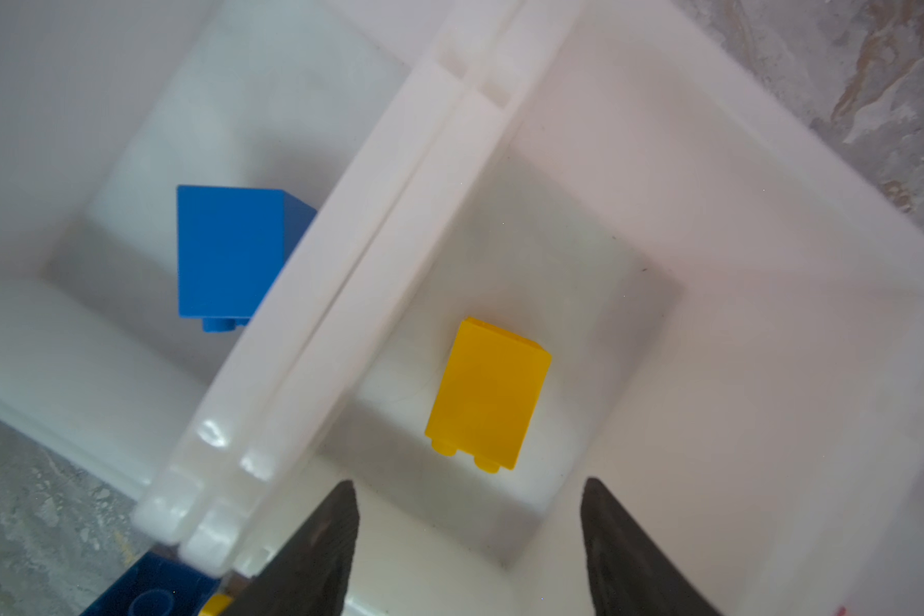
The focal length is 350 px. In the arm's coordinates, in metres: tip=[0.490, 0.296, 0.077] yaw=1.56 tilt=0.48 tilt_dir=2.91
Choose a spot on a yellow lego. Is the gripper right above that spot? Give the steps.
Yellow lego: pixel (496, 366)
Spot straight below the gripper: (451, 431)
Error right in the image ≈ 0.012 m
Error up in the image ≈ 0.031 m
Image right, in the arm's axes = (cos(yaw), sin(yaw)) = (cos(1.56), sin(1.56)) = (0.011, 1.000)
Image up, in the arm's axes = (-sin(yaw), cos(yaw)) = (-1.000, 0.011)
Move = error right × image right + error up × image up = 0.012 × (0.011, 1.000) + 0.031 × (-1.000, 0.011) = (-0.031, 0.012) m
Target = tip + move = (0.490, 0.296) + (-0.031, 0.012) = (0.459, 0.308) m
Distance to move = √((-0.031)² + 0.012²) = 0.033 m
Lined up (within 0.02 m)? 0.033 ≥ 0.02, so no
